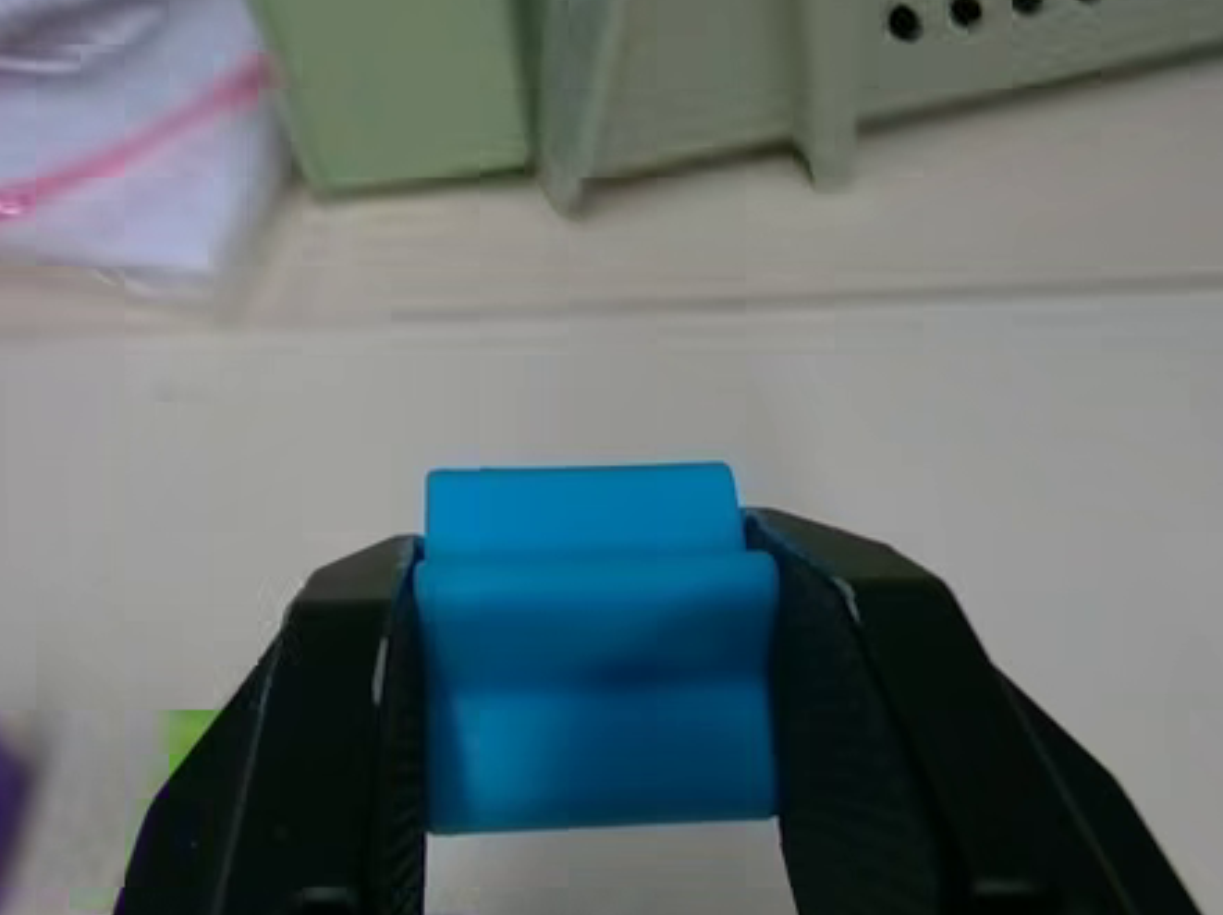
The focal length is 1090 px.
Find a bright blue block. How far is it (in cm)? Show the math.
Pixel: (586, 641)
Edges: (594, 468), (603, 823)
Size in the image = sqrt((603 - 594)**2 + (823 - 468)**2) = 355 px
Physical size ~ 3.0 cm
Depth = focal length * physical size / size in the image = 1090 * 3.0 / 355 = 9.2 cm
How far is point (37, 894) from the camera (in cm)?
19.1
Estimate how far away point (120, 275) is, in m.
0.297
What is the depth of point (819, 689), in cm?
7.4
